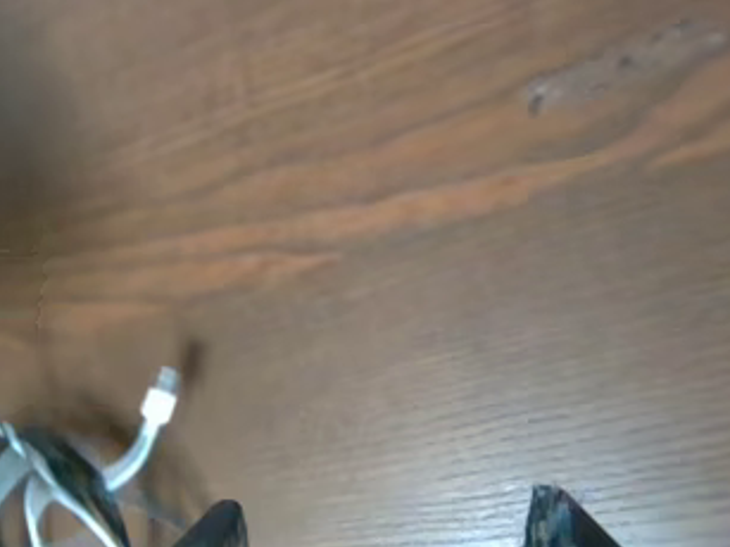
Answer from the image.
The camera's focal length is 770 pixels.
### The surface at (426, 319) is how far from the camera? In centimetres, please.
Approx. 35.1 cm

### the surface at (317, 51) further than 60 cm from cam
No

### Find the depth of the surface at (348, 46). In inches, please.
Approx. 14.5 in

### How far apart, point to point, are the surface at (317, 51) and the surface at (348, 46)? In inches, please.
Approx. 0.6 in

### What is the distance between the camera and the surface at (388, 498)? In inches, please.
Approx. 14.0 in

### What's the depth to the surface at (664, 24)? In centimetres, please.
Approx. 31.7 cm

